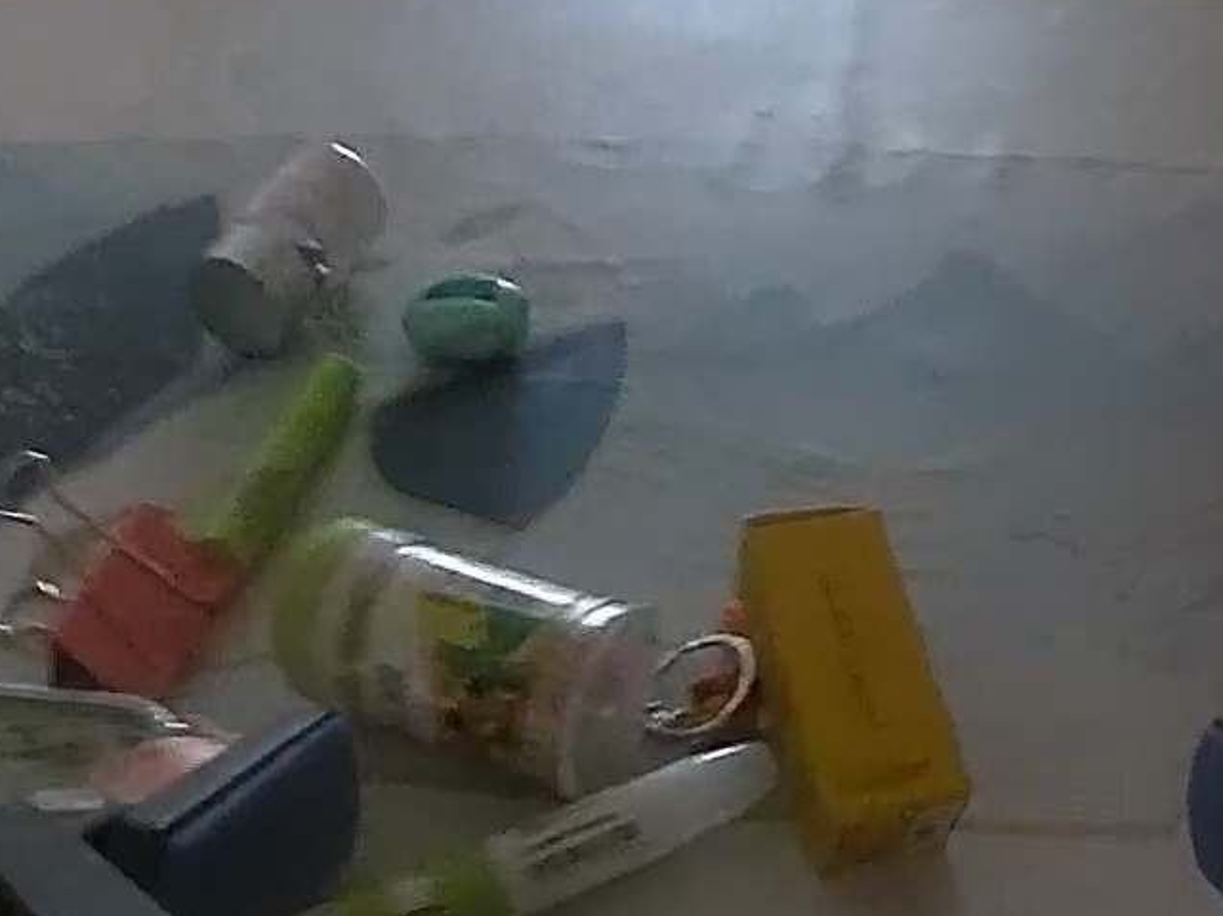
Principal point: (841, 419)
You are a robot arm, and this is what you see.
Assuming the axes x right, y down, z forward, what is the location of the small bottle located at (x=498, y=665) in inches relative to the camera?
(-2.3, 2.1, 11.1)

